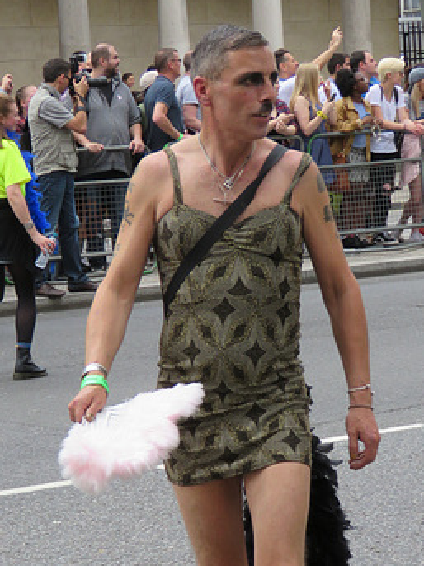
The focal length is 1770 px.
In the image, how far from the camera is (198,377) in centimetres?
419

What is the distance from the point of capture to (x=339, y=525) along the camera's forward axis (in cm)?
436

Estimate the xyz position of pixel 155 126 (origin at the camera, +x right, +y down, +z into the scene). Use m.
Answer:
(-0.57, -1.59, 18.05)

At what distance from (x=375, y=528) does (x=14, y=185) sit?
538cm

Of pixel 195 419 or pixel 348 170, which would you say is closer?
pixel 195 419

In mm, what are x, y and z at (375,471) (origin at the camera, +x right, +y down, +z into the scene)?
(771, 887, 8291)

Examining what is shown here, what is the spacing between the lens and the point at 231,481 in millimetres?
4208

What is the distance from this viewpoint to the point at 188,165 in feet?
14.1

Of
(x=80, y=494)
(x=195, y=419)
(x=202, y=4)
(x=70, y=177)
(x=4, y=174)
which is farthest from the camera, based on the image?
(x=202, y=4)

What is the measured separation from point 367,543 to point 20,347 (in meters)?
5.39

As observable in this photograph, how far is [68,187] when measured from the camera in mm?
16305

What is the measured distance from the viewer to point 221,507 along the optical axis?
166 inches

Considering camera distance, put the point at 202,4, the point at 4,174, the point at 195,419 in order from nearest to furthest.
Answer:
1. the point at 195,419
2. the point at 4,174
3. the point at 202,4

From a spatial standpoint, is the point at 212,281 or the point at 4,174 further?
the point at 4,174

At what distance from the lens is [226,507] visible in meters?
4.22

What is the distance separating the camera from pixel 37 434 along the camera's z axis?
31.9 ft

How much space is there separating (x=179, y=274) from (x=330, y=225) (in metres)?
0.41

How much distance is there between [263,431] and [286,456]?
84mm

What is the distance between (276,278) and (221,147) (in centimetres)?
34

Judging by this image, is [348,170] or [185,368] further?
[348,170]

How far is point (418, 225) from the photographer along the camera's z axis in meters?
19.7

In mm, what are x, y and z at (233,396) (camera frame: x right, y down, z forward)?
(51, 270, 4179)

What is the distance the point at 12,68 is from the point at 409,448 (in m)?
33.6
